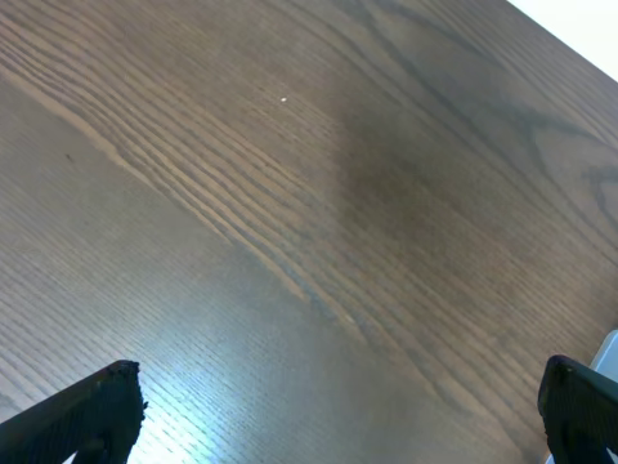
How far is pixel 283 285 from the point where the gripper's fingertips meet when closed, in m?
0.258

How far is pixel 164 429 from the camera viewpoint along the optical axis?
12.84 inches

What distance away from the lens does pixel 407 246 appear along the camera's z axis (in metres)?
0.366

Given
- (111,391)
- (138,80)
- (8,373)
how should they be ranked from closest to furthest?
(111,391), (8,373), (138,80)

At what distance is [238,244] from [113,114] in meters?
0.153

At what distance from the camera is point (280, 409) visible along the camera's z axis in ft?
1.102

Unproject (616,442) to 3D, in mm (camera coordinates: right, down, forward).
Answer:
(52, 36, 67)

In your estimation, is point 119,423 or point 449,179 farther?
point 449,179

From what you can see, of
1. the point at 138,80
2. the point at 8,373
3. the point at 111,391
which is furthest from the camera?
the point at 138,80

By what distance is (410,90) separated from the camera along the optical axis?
0.389m

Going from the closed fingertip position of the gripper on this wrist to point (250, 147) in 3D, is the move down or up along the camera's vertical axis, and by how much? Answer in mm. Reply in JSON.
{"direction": "up", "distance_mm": 107}

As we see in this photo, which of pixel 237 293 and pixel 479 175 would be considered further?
pixel 479 175

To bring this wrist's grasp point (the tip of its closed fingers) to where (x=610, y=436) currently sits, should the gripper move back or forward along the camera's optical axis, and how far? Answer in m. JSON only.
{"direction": "back", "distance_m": 0.027}

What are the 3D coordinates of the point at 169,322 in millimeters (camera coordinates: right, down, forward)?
(-111, 72, 339)

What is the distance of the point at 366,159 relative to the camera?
0.375 metres

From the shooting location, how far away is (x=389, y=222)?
1.207 ft

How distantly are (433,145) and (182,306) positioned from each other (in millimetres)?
262

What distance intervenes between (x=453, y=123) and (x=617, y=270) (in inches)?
8.31

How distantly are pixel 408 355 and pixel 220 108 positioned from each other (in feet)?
0.877

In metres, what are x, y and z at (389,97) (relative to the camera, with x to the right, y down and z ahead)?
(0.075, -0.125, 0.386)

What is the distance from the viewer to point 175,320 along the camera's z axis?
0.339 metres

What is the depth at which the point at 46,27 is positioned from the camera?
36.6 cm

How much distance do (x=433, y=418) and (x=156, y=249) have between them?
10.61 inches

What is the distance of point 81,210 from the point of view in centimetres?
34.6

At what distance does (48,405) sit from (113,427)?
0.057ft

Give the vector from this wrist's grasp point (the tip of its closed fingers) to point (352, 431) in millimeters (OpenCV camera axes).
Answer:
(31, 128, 243)
